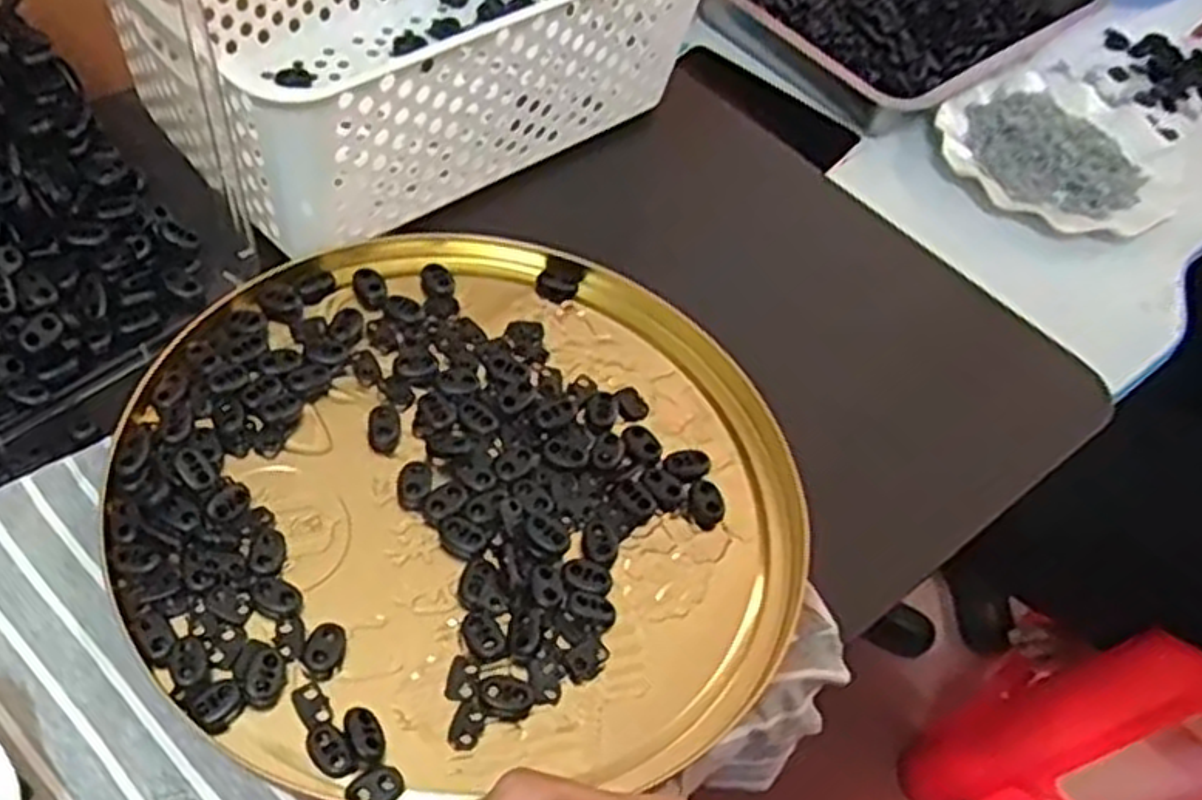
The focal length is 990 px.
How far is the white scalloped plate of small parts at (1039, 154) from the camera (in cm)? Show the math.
Endpoints: (934, 115), (1172, 207)
Physical size: about 19.4 cm
Apparent size = sqrt((1172 - 934)^2 + (207 - 115)^2) = 255 px
Depth = focal length * physical size / apparent size = 990 * 19.4 / 255 = 75.3 cm
